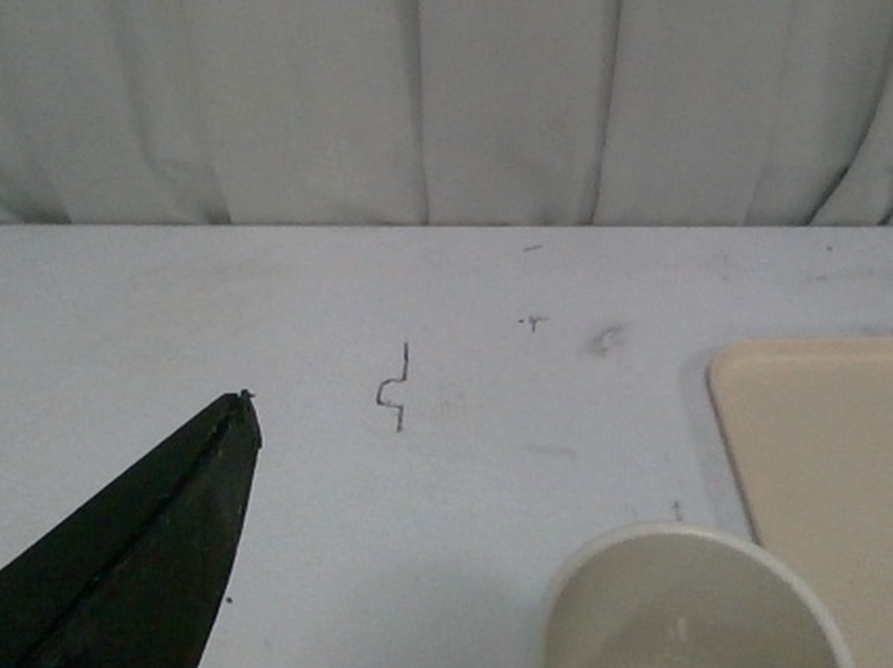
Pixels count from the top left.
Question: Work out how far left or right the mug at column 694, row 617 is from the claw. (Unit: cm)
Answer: 6.3 cm to the right.

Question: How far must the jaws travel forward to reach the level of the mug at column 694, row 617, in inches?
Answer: Roughly 4.4 in.

